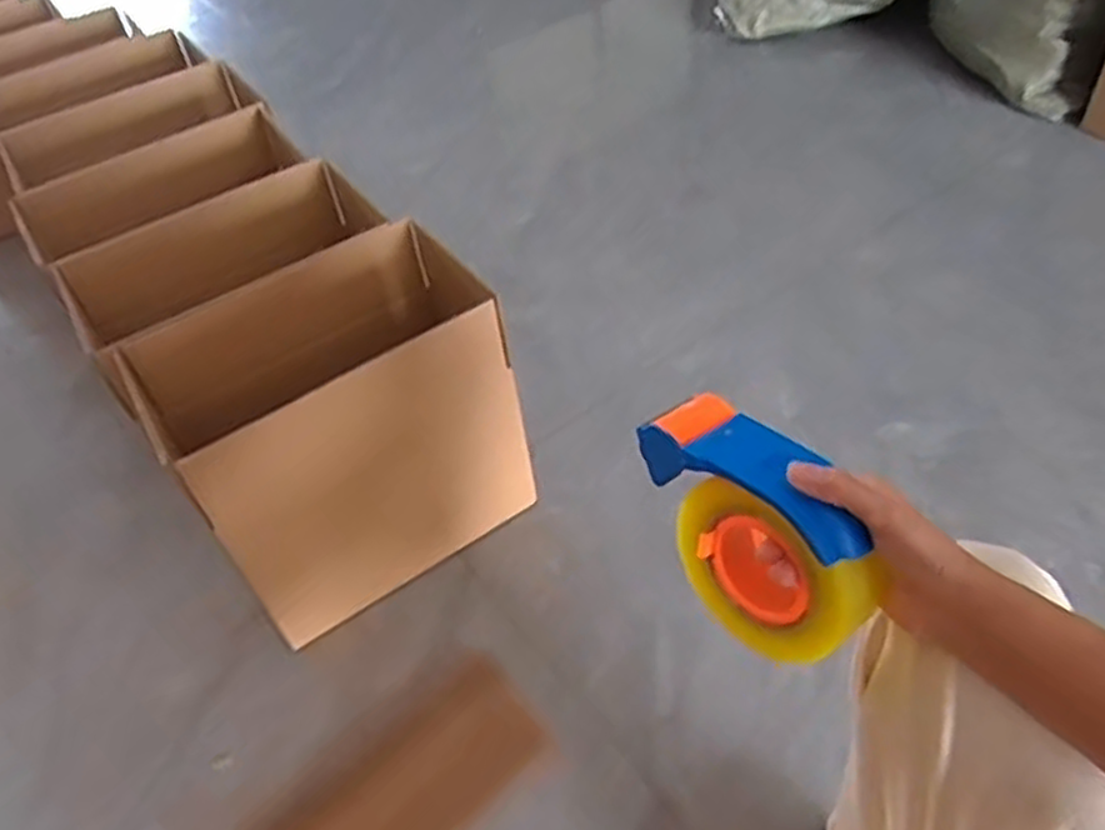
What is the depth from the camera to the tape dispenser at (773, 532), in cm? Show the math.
Edges: (689, 398), (831, 653)
Real size across the view: about 18.5 cm
Apparent size = sqrt((831 - 689)^2 + (653 - 398)^2) = 292 px
Focal length: about 850 px
Distance = focal length * real size / apparent size = 850 * 18.5 / 292 = 53.9 cm
